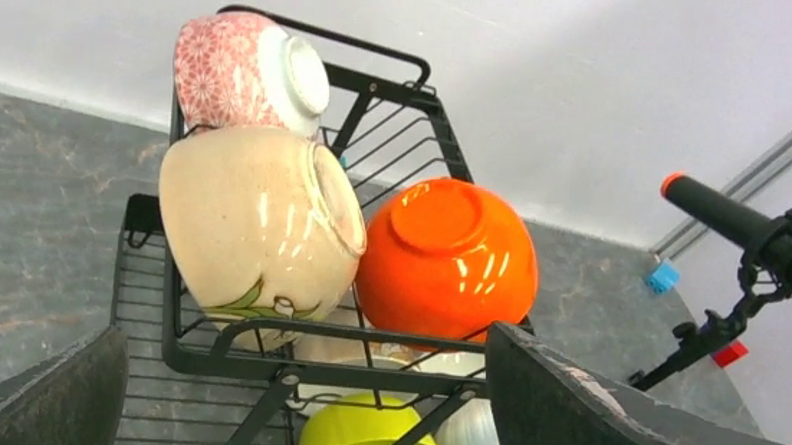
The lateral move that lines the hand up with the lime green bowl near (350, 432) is 3 cm to the right.
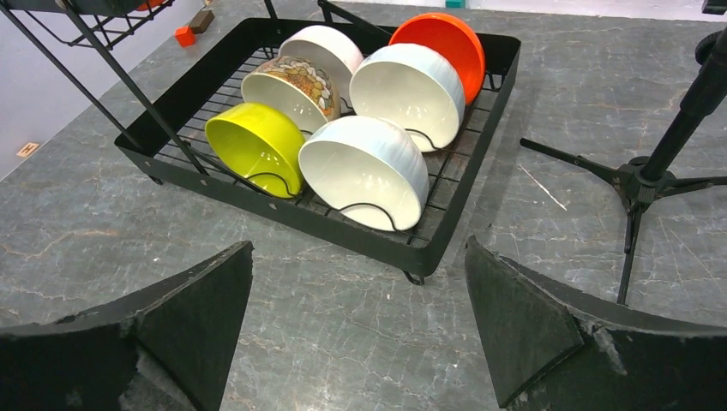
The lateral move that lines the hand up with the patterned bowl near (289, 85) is 7 cm to the left.
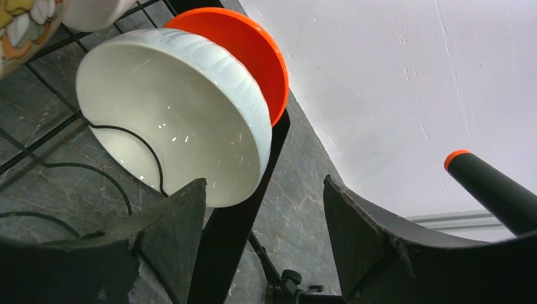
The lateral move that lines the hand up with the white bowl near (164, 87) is 6 cm to the left.
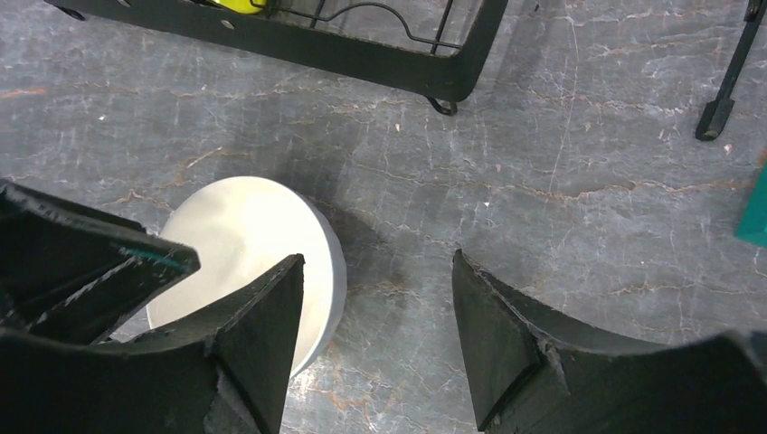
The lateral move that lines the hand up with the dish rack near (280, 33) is 6 cm to the left.
